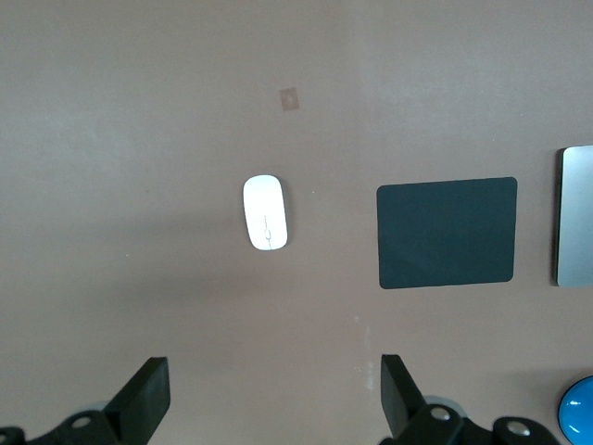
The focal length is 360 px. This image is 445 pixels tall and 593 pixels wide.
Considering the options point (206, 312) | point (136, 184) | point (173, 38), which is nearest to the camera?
point (173, 38)

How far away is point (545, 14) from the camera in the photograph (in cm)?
48.2

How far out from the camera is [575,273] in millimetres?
547

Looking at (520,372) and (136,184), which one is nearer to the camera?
(136,184)

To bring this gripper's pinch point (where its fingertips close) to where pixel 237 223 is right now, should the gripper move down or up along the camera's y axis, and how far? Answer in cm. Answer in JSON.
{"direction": "up", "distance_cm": 6.6}

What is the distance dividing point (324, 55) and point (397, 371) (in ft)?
1.541

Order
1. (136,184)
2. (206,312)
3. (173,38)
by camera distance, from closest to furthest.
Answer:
(173,38), (136,184), (206,312)

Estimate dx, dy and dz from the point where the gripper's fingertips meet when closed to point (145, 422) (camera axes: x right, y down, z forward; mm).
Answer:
(-45, 8, -36)

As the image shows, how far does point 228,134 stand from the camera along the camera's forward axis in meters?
0.525

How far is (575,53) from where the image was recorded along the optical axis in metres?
0.491

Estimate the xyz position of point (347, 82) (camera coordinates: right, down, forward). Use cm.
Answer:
(6.9, -20.4, 50.6)

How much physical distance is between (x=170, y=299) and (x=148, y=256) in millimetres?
78

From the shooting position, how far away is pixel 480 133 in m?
0.515

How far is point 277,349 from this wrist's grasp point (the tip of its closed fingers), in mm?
450

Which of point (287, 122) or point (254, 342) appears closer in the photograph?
point (287, 122)

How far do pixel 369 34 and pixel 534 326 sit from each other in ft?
1.691

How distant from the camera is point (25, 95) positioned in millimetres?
521

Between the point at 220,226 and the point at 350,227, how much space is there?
0.200 metres

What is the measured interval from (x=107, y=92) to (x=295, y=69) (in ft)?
0.902

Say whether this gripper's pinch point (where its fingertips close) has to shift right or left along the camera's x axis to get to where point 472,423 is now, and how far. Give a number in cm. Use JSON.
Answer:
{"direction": "right", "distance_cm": 6.2}

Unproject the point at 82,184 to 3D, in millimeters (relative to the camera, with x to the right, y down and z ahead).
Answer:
(-331, -64, 545)

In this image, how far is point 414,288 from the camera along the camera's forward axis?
564 mm

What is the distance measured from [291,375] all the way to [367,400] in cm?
13.6

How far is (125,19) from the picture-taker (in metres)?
0.497

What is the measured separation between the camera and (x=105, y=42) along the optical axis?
0.503 metres

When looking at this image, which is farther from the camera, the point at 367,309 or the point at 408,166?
the point at 367,309

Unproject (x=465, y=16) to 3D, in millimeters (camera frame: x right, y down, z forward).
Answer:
(226, -286, 485)
